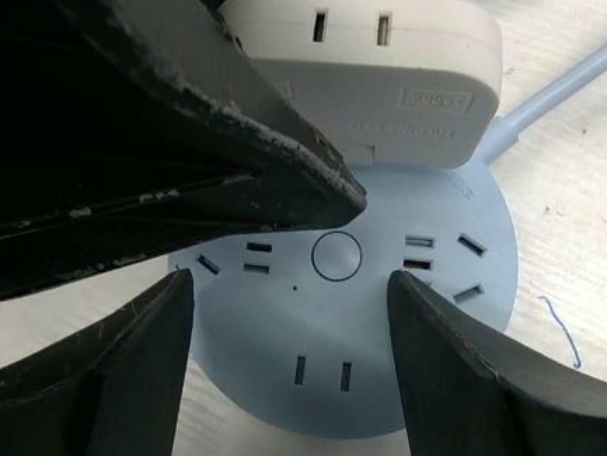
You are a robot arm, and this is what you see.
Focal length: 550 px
Need depth of the spot at pixel (400, 23) from the camera. [centimeters] Digits only. Answer: 10.7
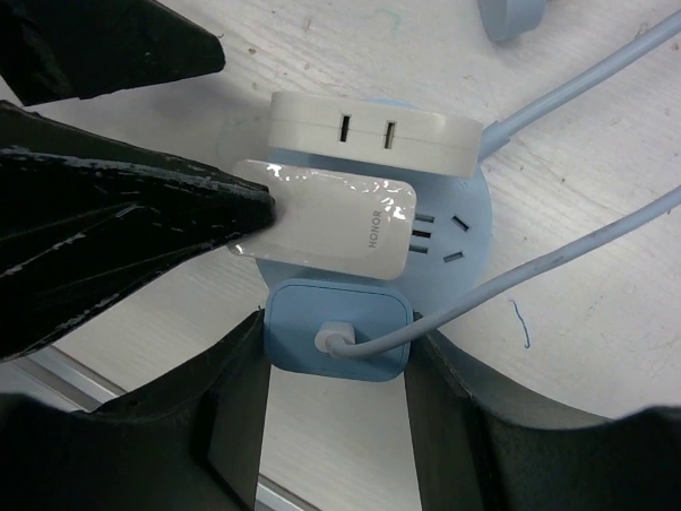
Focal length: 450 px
Need depth of the spot at pixel (114, 201) from the camera. [centimeters] Digits only. Answer: 10.0
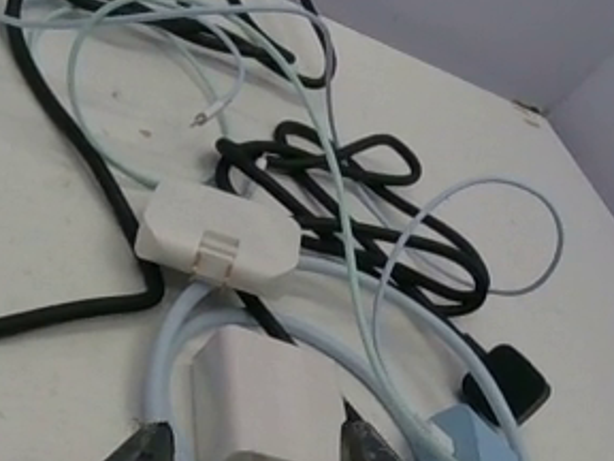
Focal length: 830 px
Need depth of the spot at pixel (521, 120) from the camera. [centimeters] Digits only. Answer: 80.5
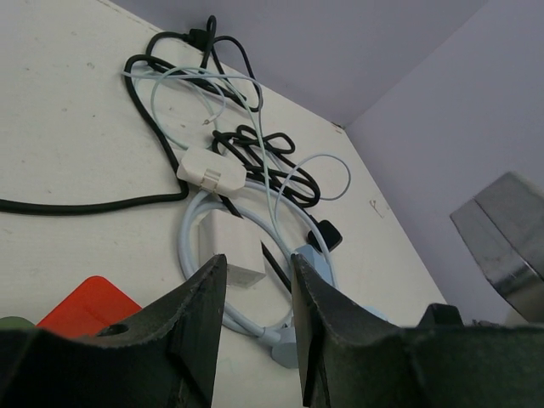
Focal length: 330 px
Need depth of the spot at pixel (239, 80) from the camera. [centimeters] Digits only. Answer: 57.3
